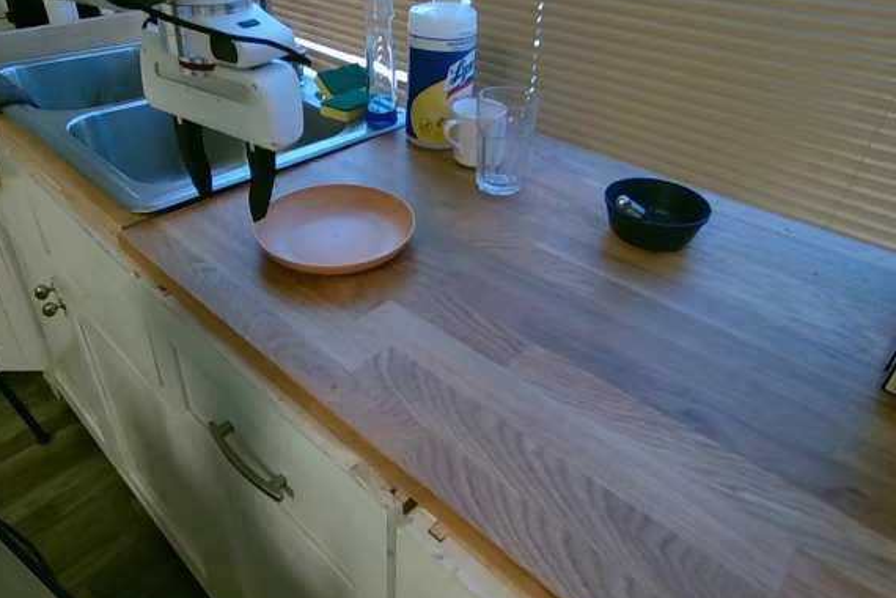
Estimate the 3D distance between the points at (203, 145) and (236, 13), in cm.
17.3
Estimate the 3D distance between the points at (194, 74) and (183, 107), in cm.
4.3
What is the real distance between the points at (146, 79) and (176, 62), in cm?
6.1
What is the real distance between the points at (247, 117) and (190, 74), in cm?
8.1
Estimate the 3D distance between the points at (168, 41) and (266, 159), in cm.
13.7
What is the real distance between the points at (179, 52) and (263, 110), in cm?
9.0
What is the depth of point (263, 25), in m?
0.551
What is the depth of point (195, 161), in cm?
66.8
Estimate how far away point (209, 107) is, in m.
0.601
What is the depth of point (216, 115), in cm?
60.0
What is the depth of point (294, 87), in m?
0.561
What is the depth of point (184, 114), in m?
0.630
